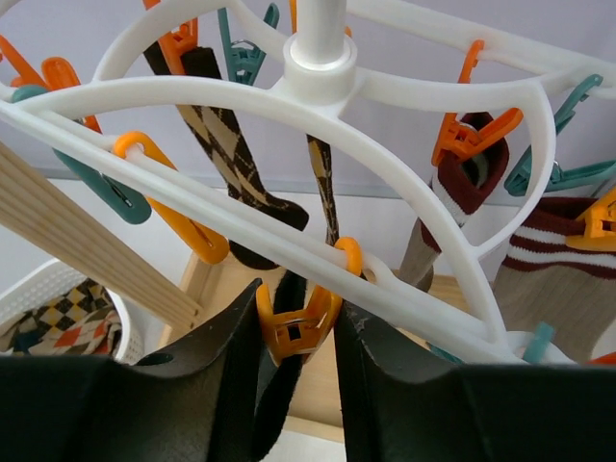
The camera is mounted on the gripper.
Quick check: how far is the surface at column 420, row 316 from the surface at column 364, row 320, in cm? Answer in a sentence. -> The distance of the surface at column 420, row 316 from the surface at column 364, row 320 is about 1.8 cm.
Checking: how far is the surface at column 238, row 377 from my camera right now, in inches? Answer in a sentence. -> Looking through the camera, the surface at column 238, row 377 is about 3.6 in away.
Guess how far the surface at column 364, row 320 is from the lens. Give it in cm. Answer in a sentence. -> In this image, the depth of the surface at column 364, row 320 is roughly 10.2 cm.
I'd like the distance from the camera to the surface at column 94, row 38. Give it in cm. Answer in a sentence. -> Seen from the camera, the surface at column 94, row 38 lies at a depth of 51.4 cm.
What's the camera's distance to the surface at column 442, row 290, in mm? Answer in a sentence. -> The surface at column 442, row 290 lies at roughly 541 mm from the camera.
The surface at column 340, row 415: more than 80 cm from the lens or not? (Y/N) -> N
